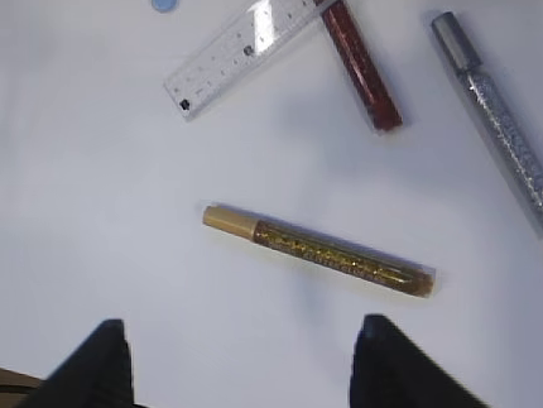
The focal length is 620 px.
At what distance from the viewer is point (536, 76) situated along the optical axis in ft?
1.058

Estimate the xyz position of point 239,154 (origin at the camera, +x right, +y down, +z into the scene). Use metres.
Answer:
(-0.019, -0.029, 0.360)

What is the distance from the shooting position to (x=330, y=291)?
0.346m

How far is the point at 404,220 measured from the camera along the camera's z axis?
13.25 inches

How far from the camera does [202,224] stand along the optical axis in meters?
0.365

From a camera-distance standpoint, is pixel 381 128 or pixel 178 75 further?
pixel 178 75

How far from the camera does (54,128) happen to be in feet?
1.281

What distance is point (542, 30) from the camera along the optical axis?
1.057 feet

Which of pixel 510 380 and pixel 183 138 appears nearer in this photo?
pixel 510 380

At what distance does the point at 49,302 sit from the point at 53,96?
131 millimetres

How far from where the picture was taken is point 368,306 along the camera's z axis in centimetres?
34.1

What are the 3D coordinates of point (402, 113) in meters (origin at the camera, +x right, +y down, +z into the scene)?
(0.070, -0.049, 0.338)

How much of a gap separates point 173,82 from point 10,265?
0.160 m

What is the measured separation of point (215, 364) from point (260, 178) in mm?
112

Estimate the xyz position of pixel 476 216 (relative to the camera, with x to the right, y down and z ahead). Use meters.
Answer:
(0.106, 0.007, 0.328)

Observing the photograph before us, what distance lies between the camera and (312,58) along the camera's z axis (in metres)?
0.350

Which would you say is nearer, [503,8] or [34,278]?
[503,8]

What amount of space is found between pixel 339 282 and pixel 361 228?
0.033 m

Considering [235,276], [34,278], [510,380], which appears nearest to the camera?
[510,380]

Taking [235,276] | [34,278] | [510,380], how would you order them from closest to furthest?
[510,380], [235,276], [34,278]

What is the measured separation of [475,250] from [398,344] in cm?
23.9

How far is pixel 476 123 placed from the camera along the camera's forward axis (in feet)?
1.079

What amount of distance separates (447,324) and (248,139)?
0.487 feet
